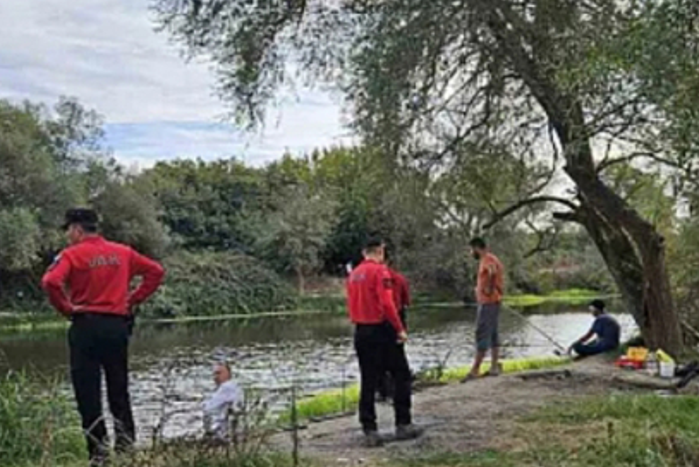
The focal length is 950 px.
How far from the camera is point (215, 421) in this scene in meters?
7.18

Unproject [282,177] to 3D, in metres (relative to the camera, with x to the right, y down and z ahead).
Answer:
(-3.70, -3.14, 54.11)

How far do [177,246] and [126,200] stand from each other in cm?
550

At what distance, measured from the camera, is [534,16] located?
34.5ft

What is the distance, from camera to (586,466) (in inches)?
253

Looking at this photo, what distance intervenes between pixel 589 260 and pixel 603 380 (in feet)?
53.8

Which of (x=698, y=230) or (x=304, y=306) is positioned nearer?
(x=698, y=230)

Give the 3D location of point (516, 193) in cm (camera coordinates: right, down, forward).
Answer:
(245, -59, 1380)

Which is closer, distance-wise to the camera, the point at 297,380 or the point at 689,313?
the point at 689,313

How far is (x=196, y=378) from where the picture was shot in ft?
63.5

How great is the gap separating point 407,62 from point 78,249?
4787 mm

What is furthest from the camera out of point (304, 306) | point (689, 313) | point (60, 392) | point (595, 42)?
point (304, 306)

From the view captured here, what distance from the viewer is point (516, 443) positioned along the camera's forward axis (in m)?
7.54

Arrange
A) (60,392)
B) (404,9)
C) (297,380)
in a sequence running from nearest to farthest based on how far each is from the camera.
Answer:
(60,392)
(404,9)
(297,380)

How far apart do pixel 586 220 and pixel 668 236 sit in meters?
3.65

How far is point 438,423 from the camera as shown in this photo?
27.9ft

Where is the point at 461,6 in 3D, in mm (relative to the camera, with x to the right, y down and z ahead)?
(1204, -2450, 10162)

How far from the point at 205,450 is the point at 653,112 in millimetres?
4810

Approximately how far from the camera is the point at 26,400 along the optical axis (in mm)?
6746

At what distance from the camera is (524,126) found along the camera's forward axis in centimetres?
1253

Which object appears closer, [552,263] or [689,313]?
[689,313]

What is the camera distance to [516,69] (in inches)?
426

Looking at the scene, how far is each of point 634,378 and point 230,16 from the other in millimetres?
6634
